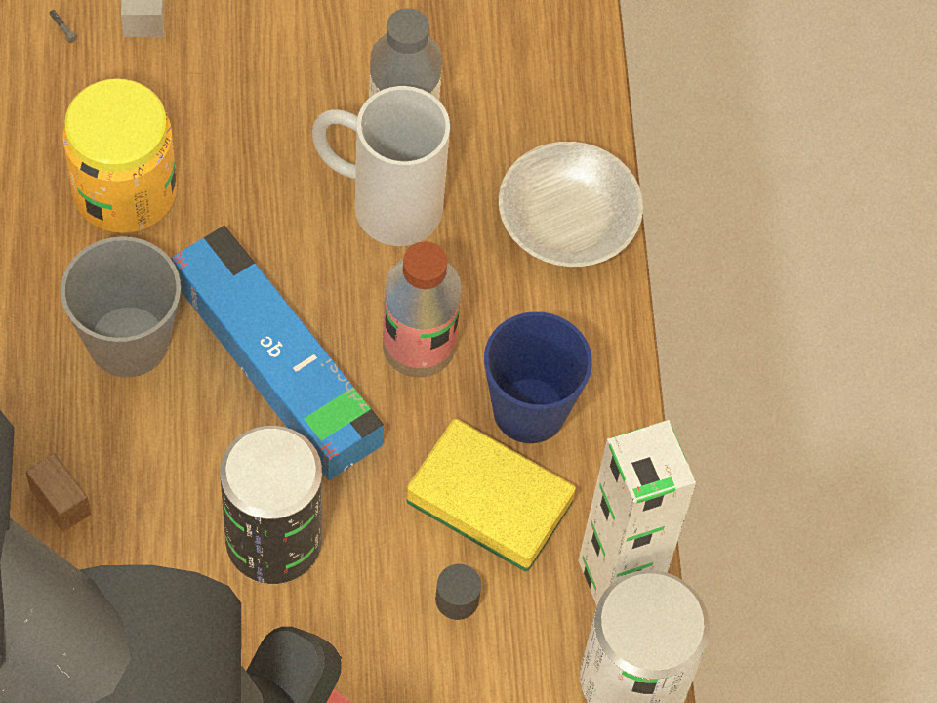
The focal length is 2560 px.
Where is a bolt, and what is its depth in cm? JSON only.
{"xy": [63, 27], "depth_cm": 193.8}
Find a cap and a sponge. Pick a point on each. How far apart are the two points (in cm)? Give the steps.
Cap: at (458, 592), depth: about 172.4 cm
Sponge: at (490, 494), depth: about 175.9 cm
Offset across the image: about 6.8 cm
Depth offset = 175.9 - 172.4 = 3.5 cm
Straight-line distance = sqrt(offset across the image^2 + depth offset^2) = sqrt(6.8^2 + 3.5^2) = 7.6 cm
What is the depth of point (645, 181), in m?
2.773
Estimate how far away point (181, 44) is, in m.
1.944
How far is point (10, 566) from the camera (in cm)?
110.0
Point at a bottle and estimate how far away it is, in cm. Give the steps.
Location: (421, 311)
Edges: (385, 306), (458, 312)
Span in the image = sqrt((458 - 385)^2 + (312 - 306)^2) = 73 px
True span: about 5.0 cm
Distance from the camera = focal length * true span / span in the image = 2560 * 5.0 / 73 = 175.3 cm
